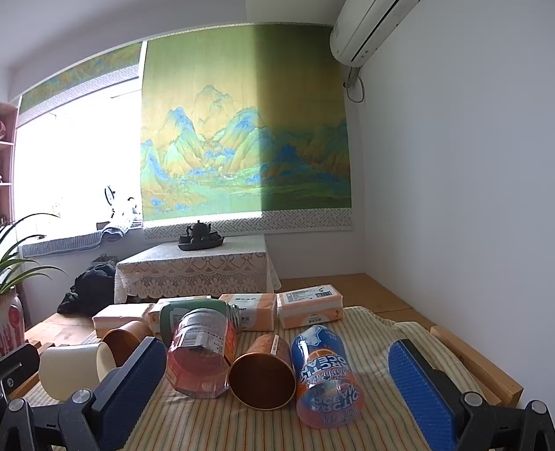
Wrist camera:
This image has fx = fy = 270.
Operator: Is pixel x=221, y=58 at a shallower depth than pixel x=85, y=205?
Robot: yes
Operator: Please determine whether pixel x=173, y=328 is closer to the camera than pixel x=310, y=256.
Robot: yes
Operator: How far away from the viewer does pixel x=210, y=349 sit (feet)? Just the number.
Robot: 0.9
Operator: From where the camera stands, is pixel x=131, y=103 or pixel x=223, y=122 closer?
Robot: pixel x=223, y=122
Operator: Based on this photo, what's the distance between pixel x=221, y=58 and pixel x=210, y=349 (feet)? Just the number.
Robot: 6.6
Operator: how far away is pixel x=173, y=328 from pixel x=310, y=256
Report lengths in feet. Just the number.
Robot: 5.1
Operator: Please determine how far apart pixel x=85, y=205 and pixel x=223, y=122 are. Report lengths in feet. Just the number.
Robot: 6.0
